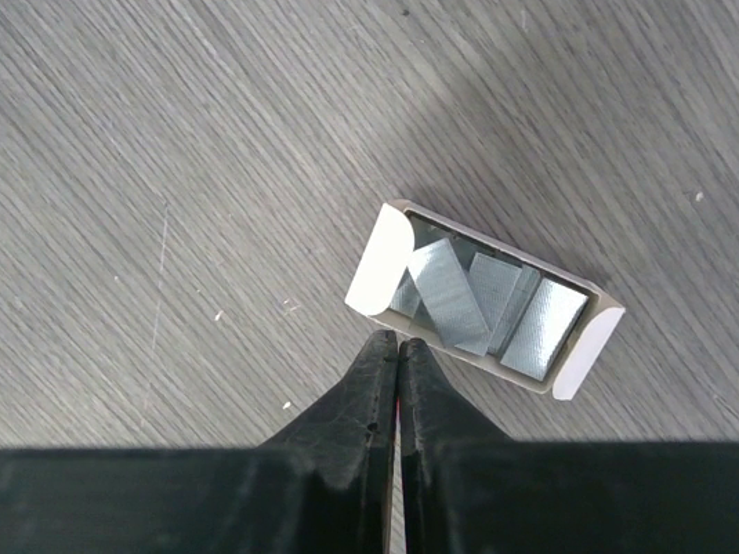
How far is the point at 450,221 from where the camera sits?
0.156 metres

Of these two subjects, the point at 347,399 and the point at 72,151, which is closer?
the point at 347,399

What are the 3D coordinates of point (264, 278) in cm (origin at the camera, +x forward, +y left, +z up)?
(17.5, 3.0, 0.0)

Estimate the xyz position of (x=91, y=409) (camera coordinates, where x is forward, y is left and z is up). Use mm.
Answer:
(203, 91, -44)

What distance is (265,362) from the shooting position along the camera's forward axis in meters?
0.184

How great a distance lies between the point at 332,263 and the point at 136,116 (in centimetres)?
6.7

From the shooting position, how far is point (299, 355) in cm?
18.1

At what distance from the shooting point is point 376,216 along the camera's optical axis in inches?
6.41

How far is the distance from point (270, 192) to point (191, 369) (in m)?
0.064

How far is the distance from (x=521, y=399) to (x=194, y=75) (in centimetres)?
12.8

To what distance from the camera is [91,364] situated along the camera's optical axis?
0.197 m

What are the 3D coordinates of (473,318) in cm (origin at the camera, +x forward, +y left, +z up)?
(15.2, -2.7, -1.1)

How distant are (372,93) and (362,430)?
0.096 metres

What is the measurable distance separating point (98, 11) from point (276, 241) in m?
0.075

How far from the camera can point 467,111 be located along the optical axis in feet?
0.491

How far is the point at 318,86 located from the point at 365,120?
0.015m

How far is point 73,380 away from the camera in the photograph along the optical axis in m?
0.200

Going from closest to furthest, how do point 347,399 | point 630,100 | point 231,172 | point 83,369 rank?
point 347,399, point 630,100, point 231,172, point 83,369

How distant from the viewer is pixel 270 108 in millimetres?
159

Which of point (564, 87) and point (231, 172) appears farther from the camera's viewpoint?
point (231, 172)

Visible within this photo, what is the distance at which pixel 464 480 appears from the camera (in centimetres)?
3.3

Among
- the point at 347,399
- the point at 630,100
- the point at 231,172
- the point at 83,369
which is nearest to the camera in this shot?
the point at 347,399

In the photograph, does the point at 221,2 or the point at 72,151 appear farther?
the point at 72,151
